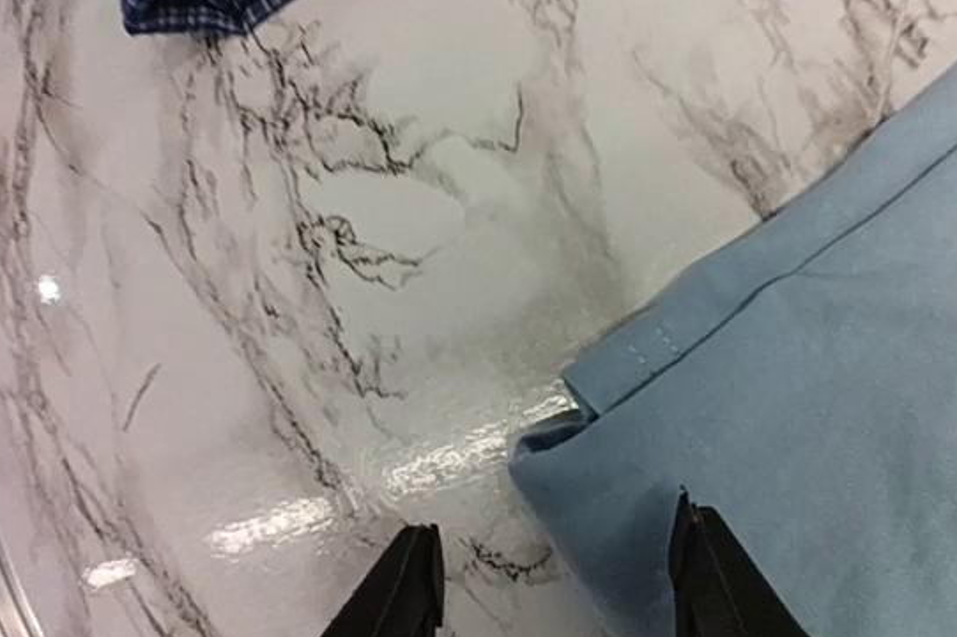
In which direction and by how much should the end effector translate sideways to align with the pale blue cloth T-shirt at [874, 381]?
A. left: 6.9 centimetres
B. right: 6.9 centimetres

B. right: 6.9 centimetres

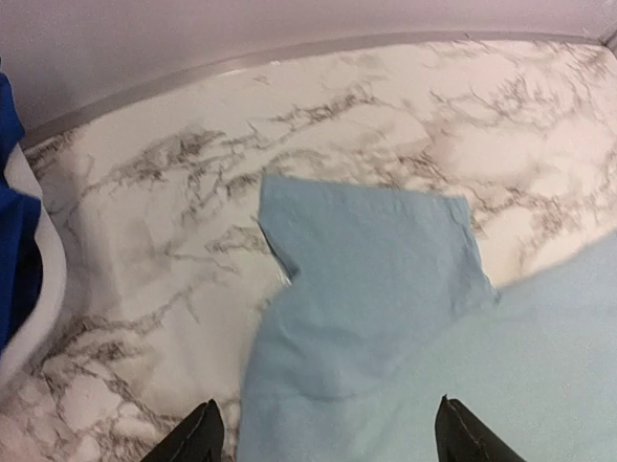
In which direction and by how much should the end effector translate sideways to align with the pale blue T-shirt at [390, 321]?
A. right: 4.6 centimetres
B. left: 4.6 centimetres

A. right: 4.6 centimetres

